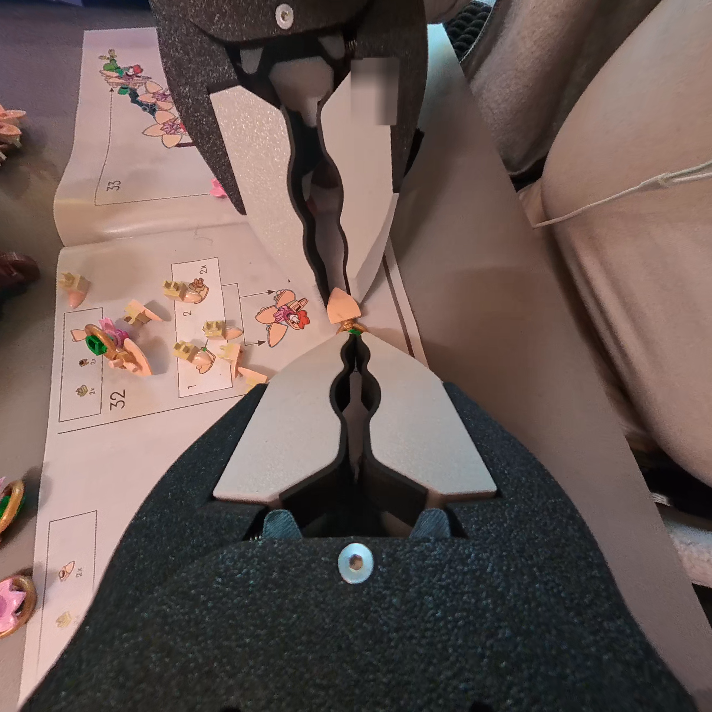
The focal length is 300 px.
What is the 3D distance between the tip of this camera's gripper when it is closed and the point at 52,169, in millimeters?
211

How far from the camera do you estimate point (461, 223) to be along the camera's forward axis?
7.28 inches

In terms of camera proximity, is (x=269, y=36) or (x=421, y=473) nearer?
(x=421, y=473)

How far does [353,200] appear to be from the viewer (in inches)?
4.91

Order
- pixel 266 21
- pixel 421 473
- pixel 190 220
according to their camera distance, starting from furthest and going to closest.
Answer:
pixel 190 220 > pixel 266 21 > pixel 421 473

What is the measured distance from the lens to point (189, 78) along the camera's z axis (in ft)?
0.348

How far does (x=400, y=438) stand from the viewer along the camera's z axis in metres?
0.076

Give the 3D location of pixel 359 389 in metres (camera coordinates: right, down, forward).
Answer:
(0.002, 0.016, 0.147)

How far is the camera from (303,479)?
0.067 meters

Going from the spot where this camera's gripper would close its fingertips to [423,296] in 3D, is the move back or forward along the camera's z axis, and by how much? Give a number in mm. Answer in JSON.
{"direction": "forward", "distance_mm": 23}

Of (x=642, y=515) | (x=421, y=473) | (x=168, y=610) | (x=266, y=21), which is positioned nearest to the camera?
(x=168, y=610)

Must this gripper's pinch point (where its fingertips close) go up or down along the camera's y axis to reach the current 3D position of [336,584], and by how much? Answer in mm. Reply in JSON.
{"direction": "down", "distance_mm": 45}

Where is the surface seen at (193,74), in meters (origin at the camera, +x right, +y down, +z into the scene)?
(-0.057, -0.099, 0.106)

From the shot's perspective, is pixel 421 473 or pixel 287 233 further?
pixel 287 233

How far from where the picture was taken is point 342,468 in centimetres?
7.2

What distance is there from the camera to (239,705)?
3.7cm

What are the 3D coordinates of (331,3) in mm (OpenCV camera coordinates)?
(-8, -112, 95)

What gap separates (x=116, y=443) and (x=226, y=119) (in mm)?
142

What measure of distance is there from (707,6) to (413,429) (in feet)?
0.691

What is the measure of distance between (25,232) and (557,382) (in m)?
0.298

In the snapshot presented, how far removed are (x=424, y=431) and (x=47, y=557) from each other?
0.157 meters

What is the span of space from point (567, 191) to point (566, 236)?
2.4cm

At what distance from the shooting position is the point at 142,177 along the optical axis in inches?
6.89

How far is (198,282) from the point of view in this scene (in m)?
0.161

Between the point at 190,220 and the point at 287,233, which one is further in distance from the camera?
the point at 190,220

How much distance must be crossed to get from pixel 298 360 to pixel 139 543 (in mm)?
64

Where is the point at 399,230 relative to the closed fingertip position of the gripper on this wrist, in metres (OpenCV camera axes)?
(0.026, -0.067, 0.036)
